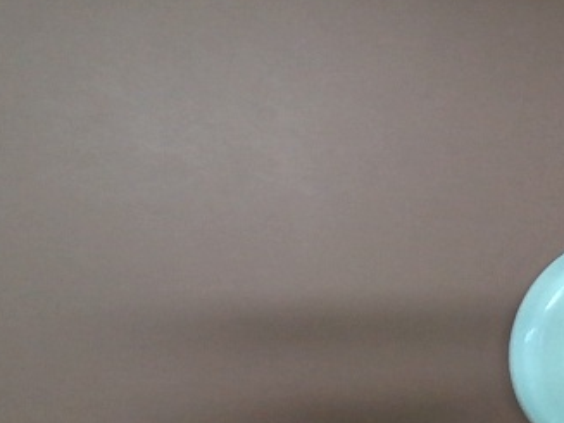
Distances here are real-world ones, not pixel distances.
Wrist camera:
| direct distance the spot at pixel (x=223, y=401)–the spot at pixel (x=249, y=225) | 13.2 cm |
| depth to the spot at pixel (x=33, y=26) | 49.9 cm |
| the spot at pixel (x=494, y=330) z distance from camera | 49.2 cm |
